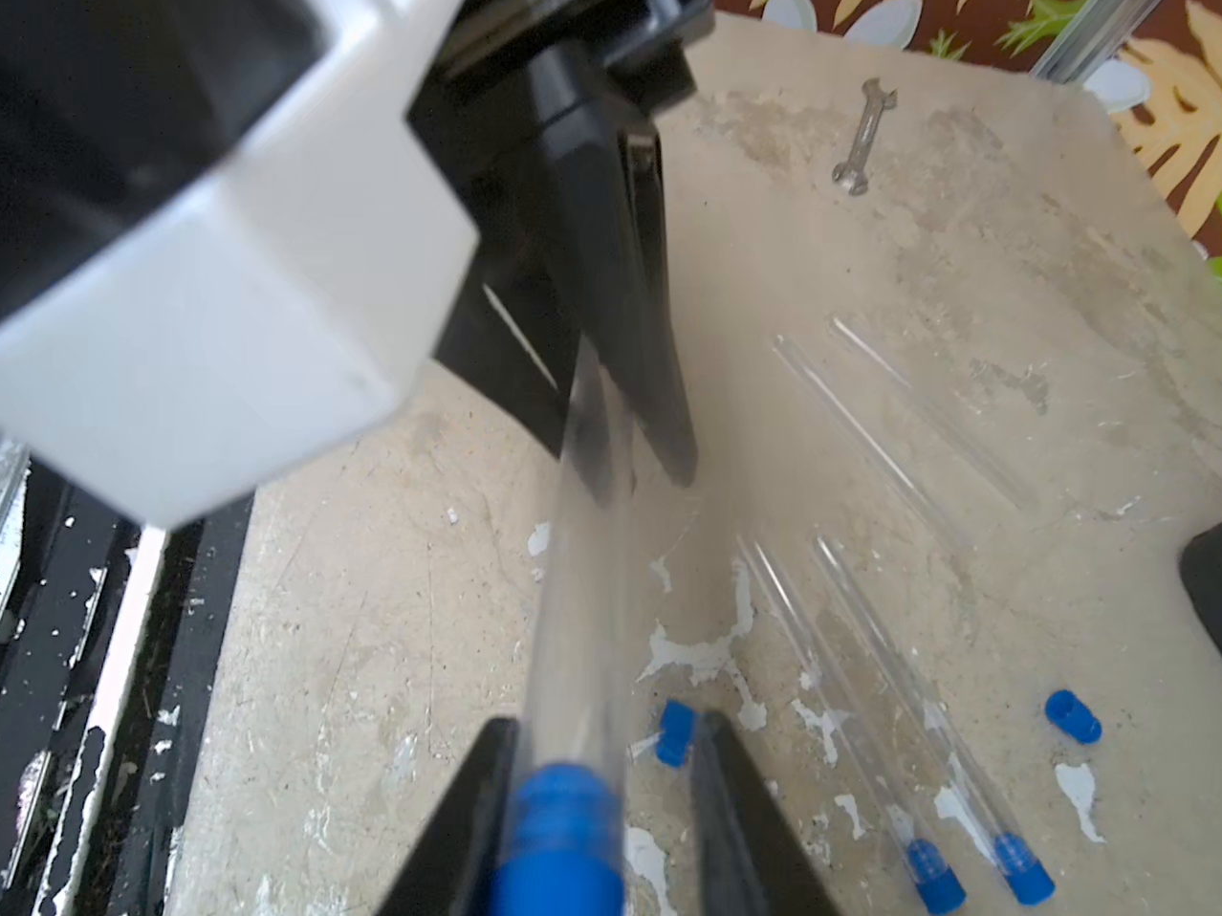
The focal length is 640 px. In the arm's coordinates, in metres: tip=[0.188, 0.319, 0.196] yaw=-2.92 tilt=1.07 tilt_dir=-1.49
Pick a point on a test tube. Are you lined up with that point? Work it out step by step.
Test tube: pixel (987, 812)
Spot straight below the gripper: (608, 753)
Error right in the image ≈ 0.220 m
Error up in the image ≈ 0.004 m
Image right, in the arm's axes = (cos(yaw), sin(yaw)) = (cos(-2.92), sin(-2.92)) = (-0.976, -0.220)
Image up, in the arm's axes = (-sin(yaw), cos(yaw)) = (0.220, -0.976)
Move = error right × image right + error up × image up = 0.220 × (-0.976, -0.220) + 0.004 × (0.220, -0.976) = (-0.214, -0.052) m
Goal = tip + move = (0.188, 0.319) + (-0.214, -0.052) = (-0.026, 0.267) m
Distance to move = √((-0.214)² + (-0.052)²) = 0.220 m
Lined up (within 0.02 m)? 0.220 ≥ 0.02, so no
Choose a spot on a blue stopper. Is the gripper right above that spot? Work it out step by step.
Blue stopper: pixel (1070, 712)
Spot straight below the gripper: (608, 753)
Error right in the image ≈ 0.271 m
Error up in the image ≈ 0.042 m
Image right, in the arm's axes = (cos(yaw), sin(yaw)) = (cos(-2.92), sin(-2.92)) = (-0.976, -0.220)
Image up, in the arm's axes = (-sin(yaw), cos(yaw)) = (0.220, -0.976)
Move = error right × image right + error up × image up = 0.271 × (-0.976, -0.220) + 0.042 × (0.220, -0.976) = (-0.255, -0.101) m
Goal = tip + move = (0.188, 0.319) + (-0.255, -0.101) = (-0.067, 0.218) m
Distance to move = √((-0.255)² + (-0.101)²) = 0.274 m
Lined up (within 0.02 m)? 0.274 ≥ 0.02, so no
